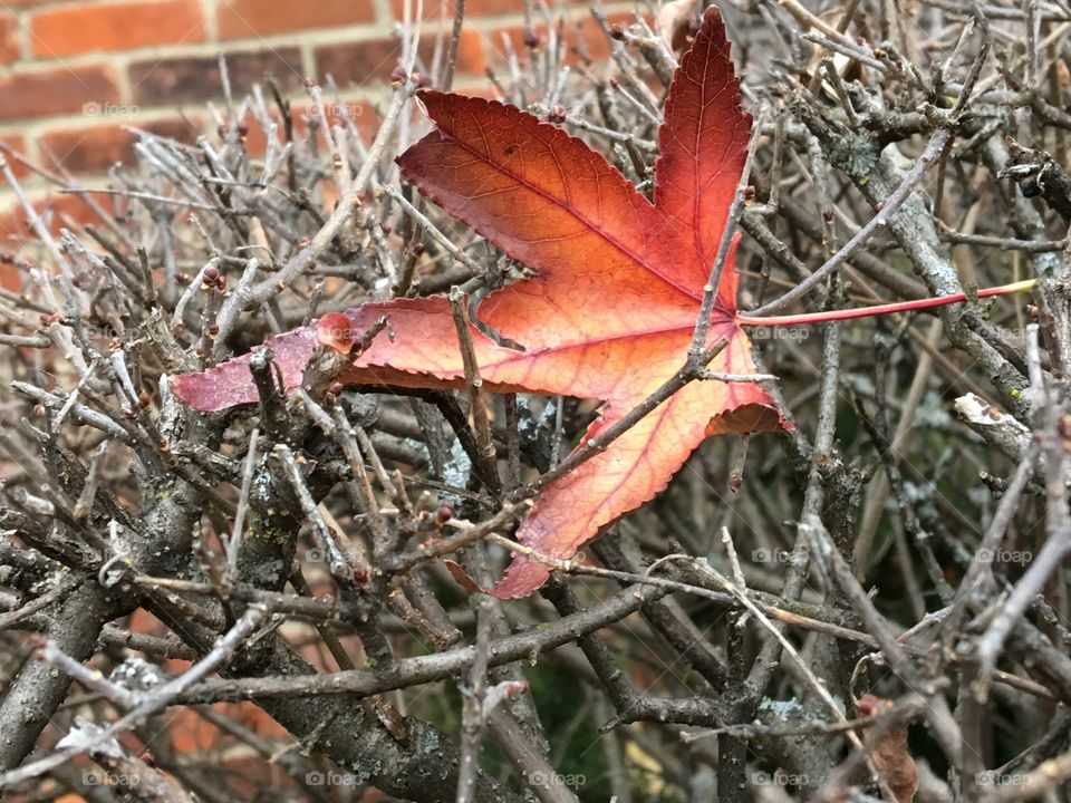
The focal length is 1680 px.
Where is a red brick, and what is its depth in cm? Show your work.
Pixel: (206, 76)
Edges: (131, 85), (300, 65)
Apparent size = √((300 − 131)² + (85 − 65)²) = 170 px
Actual size ≈ 20.0 cm
Distance from the camera = focal length × actual size ÷ apparent size = 1680 × 20.0 ÷ 170 = 197.6 cm
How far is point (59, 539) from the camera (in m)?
0.826
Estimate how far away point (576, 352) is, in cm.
90.9
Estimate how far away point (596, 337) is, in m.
0.915
